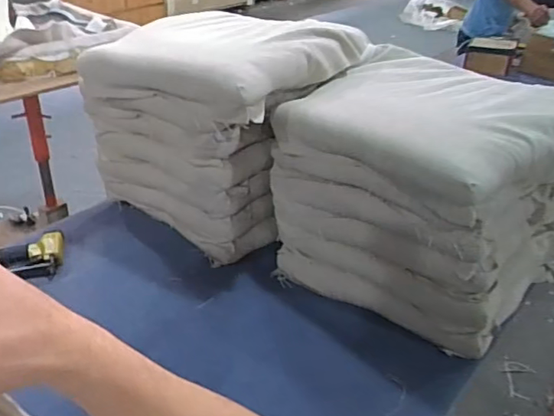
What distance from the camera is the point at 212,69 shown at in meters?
0.97

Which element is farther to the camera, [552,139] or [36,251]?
[36,251]

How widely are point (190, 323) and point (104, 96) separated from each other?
535mm

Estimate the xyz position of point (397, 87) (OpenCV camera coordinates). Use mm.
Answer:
(244, -244, 1130)

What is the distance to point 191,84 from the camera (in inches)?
39.53

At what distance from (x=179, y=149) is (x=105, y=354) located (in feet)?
2.88

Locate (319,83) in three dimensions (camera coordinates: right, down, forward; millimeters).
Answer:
(90, -263, 1170)

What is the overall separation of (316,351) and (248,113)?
457mm

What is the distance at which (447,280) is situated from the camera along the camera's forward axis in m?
0.97

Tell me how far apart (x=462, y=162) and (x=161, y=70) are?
0.57 meters

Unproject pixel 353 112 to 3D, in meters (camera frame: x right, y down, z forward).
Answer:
(0.140, -0.175, 1.013)

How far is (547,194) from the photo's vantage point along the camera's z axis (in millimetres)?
997

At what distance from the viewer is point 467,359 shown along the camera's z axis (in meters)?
1.02

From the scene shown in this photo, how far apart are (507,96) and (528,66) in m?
1.78

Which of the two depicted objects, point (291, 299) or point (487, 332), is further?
point (291, 299)

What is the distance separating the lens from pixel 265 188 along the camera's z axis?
1.18 metres

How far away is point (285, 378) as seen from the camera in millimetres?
1011

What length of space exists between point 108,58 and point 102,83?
0.08 meters

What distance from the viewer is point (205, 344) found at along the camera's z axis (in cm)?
107.5

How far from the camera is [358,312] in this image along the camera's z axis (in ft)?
3.73

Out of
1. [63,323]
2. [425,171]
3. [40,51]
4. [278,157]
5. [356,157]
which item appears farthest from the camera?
[40,51]

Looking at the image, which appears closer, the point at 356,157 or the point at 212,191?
the point at 356,157

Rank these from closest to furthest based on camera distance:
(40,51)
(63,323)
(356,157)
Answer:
1. (63,323)
2. (356,157)
3. (40,51)
